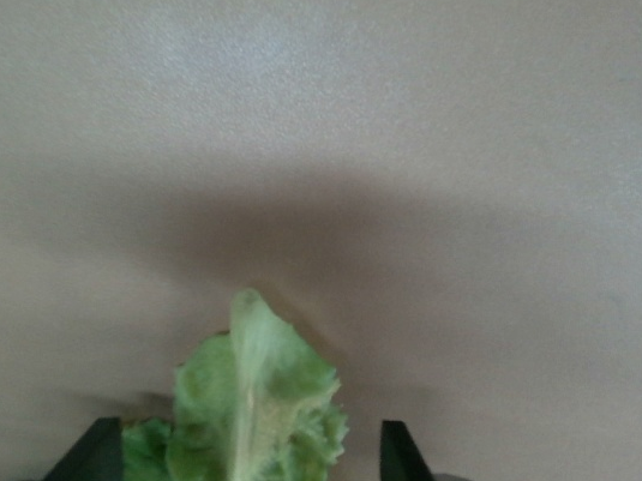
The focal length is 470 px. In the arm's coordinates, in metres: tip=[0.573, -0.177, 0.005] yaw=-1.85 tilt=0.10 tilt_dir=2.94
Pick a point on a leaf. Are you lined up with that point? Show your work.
Leaf: at (255, 456)
Where the gripper would land: (255, 433)
Error right in the picture ≈ 0.000 m
Error up in the picture ≈ 0.000 m
Picture right, in the arm's axes = (cos(yaw), sin(yaw)) = (cos(-1.85), sin(-1.85)) = (-0.276, -0.961)
Picture up, in the arm's axes = (-sin(yaw), cos(yaw)) = (0.961, -0.276)
Move = error right × picture right + error up × picture up = 0.000 × (-0.276, -0.961) + 0.000 × (0.961, -0.276) = (0.000, 0.000) m
Target = tip + move = (0.573, -0.177) + (0.000, 0.000) = (0.573, -0.177) m
Length of the move = √(0.000² + 0.000²) = 0.000 m
Lined up (within 0.02 m)? 0.000 < 0.02, so yes
